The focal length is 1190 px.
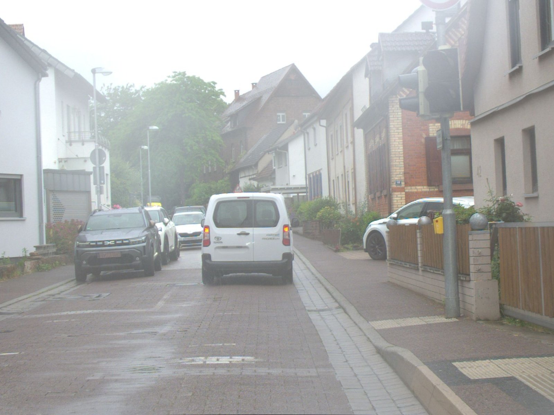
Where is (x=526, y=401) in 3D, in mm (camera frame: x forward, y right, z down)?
(7534, 1576, 1222)

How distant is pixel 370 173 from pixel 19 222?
2090 centimetres

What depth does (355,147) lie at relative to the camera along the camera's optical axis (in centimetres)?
5617

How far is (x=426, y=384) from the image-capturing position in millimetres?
9056

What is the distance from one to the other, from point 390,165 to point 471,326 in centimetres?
2783

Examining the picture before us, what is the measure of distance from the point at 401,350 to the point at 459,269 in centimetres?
291

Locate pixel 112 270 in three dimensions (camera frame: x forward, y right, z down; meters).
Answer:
(26.82, -3.74, 1.43)

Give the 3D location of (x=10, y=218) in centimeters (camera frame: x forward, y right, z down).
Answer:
(3237, -728, 30)

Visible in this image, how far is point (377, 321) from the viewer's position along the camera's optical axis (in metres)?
14.8

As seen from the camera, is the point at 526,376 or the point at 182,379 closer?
the point at 526,376

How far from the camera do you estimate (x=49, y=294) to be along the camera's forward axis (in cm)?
2303

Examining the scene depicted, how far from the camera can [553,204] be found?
16.8 m

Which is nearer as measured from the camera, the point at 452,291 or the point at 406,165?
the point at 452,291

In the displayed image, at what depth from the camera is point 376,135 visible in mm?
45884

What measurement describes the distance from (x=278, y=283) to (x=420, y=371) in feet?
42.9

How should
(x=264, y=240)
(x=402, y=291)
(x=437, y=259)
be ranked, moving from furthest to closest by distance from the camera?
(x=264, y=240) → (x=402, y=291) → (x=437, y=259)

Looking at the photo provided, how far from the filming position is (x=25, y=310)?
19388 mm

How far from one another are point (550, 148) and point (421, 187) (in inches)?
804

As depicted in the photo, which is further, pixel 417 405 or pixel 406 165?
pixel 406 165

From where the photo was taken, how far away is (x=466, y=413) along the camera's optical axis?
24.3 ft

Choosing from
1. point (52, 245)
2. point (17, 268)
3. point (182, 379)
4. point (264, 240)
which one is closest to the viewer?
point (182, 379)

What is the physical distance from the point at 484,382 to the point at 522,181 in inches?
418

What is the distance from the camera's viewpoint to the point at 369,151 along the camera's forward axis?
4998 centimetres
